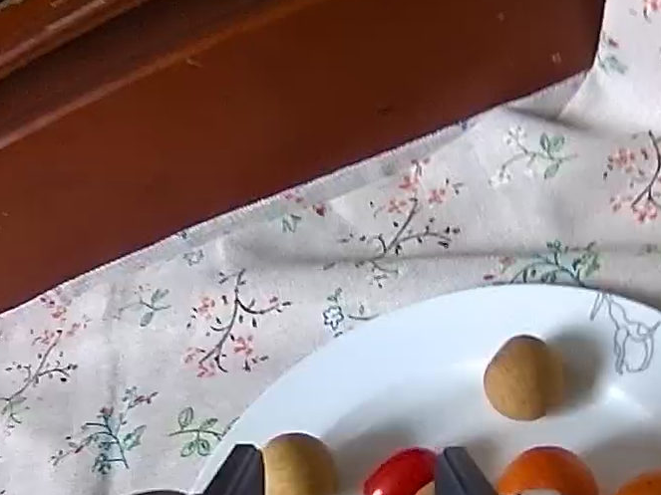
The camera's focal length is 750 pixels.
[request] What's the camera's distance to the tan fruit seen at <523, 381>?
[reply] 23.3 cm
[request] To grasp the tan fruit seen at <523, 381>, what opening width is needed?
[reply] 2.7 cm
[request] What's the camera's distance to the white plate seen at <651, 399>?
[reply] 22.6 cm
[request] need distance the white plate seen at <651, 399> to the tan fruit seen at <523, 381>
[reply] 4.3 cm
